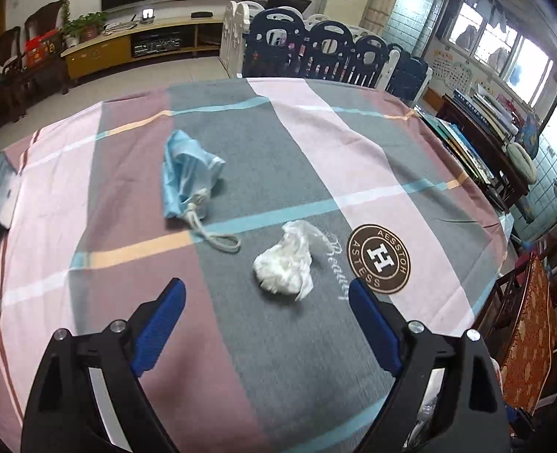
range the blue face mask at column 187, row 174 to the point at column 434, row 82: 380 centimeters.
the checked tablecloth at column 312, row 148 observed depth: 29 centimeters.
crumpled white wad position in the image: column 283, row 267
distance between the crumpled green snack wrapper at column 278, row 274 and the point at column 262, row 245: Not found.
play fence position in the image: column 331, row 52
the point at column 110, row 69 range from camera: 121 centimeters.
